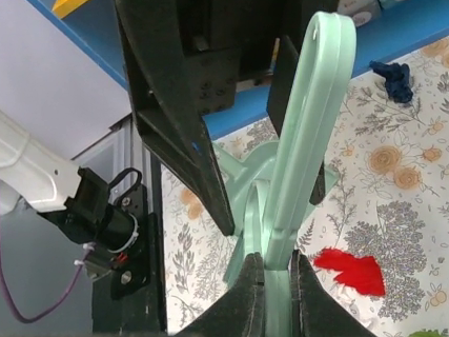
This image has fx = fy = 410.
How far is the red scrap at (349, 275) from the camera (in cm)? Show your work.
Real size ≈ 3.3 cm
Edges: (347, 286), (354, 256)
Size in pixels = √((354 - 347)² + (286 - 256)²) = 31 px
Depth = focal length · real size / size in pixels = 410 · 3.3 / 31 = 43.6 cm
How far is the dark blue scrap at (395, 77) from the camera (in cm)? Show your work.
Real size ≈ 3.4 cm
Edges: (385, 85), (409, 69)
Size in pixels = √((409 - 385)² + (85 - 69)²) = 29 px
Depth = focal length · real size / size in pixels = 410 · 3.4 / 29 = 48.1 cm
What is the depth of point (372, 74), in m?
0.571
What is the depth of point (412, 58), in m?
0.550
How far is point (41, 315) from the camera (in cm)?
66.0
